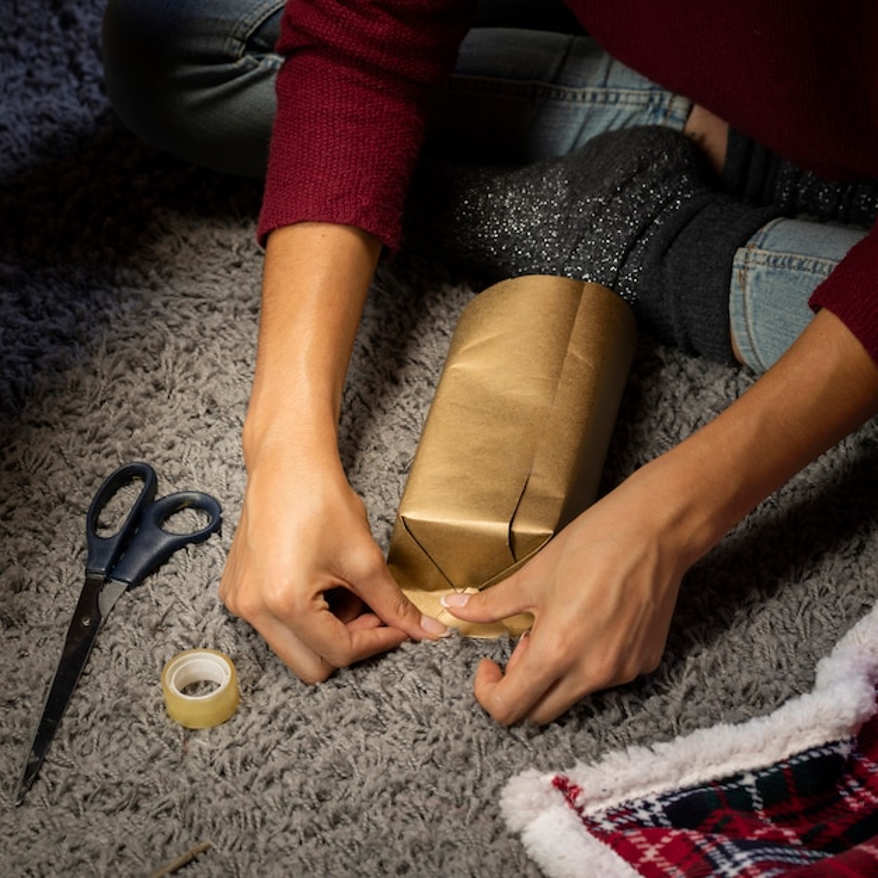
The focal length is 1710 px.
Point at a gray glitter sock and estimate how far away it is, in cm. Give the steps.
Position in the image: (598, 229)
Opposite edges: (413, 192), (732, 254)
Size in the image = sqrt((732 - 413)**2 + (254 - 192)**2) = 325 px
Actual size ~ 21.1 cm
Depth = focal length * actual size / size in the image = 1710 * 21.1 / 325 = 111.0 cm
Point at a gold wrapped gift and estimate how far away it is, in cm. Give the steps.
Position in the image: (511, 436)
Opposite edges: (429, 613), (581, 282)
Size in the image = sqrt((581 - 429)**2 + (613 - 282)**2) = 364 px
Actual size ~ 20.9 cm
Depth = focal length * actual size / size in the image = 1710 * 20.9 / 364 = 98.2 cm
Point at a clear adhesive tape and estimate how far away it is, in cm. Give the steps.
Position in the image: (199, 673)
Opposite edges: (190, 650), (211, 727)
Size in the image = sqrt((211 - 190)**2 + (727 - 650)**2) = 80 px
Actual size ~ 4.4 cm
Depth = focal length * actual size / size in the image = 1710 * 4.4 / 80 = 94.1 cm
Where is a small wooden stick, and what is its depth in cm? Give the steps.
Position in the image: (181, 860)
Opposite edges: (149, 877), (209, 843)
Size in the image = sqrt((209 - 149)**2 + (877 - 843)**2) = 69 px
Actual size ~ 3.6 cm
Depth = focal length * actual size / size in the image = 1710 * 3.6 / 69 = 89.2 cm
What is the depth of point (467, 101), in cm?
119.6
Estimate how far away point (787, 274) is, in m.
1.043
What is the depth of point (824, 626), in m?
0.997
